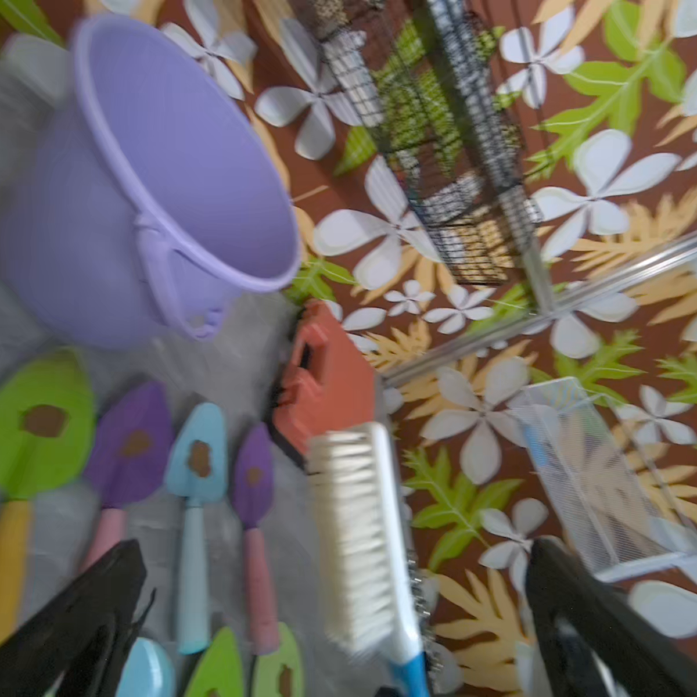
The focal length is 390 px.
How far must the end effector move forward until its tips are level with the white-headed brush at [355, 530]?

roughly 0.047 m

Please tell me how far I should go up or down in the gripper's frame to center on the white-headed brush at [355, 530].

0.046 m down

